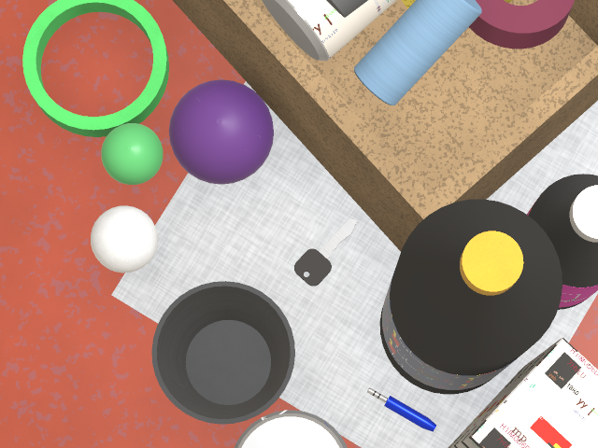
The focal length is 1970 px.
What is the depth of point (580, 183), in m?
1.12
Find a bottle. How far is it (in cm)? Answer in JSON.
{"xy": [469, 295], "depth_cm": 98.6}
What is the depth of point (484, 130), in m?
1.28
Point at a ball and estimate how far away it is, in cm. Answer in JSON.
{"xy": [123, 239], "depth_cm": 123.5}
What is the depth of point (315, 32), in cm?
123.4
